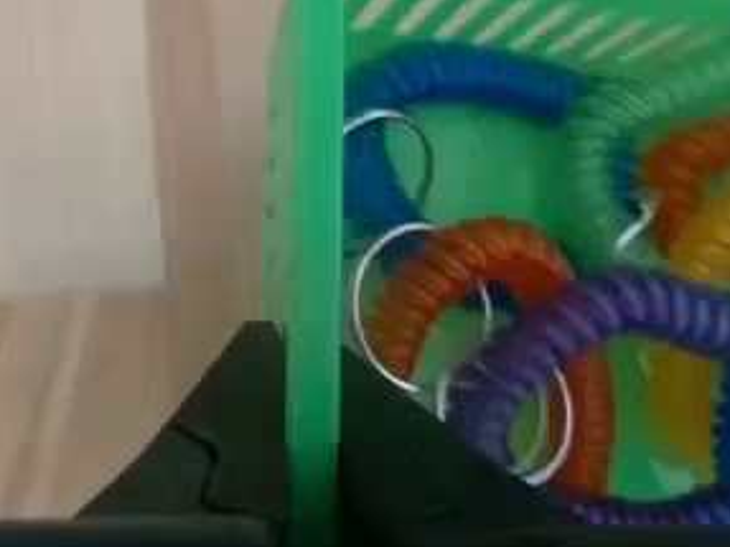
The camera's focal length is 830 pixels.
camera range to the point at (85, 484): 15.6cm
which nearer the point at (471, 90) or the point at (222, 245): the point at (471, 90)
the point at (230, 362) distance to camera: 9.1cm
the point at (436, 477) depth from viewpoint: 6.8cm
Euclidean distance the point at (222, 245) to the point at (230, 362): 7.9cm
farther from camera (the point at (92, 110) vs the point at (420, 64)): the point at (92, 110)
